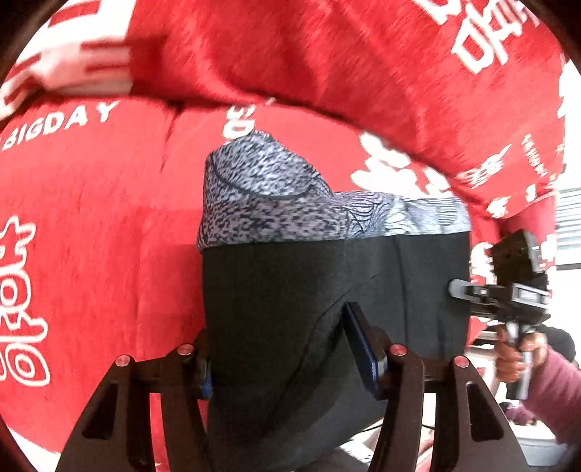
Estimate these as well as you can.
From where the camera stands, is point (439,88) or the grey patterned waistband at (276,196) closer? the grey patterned waistband at (276,196)
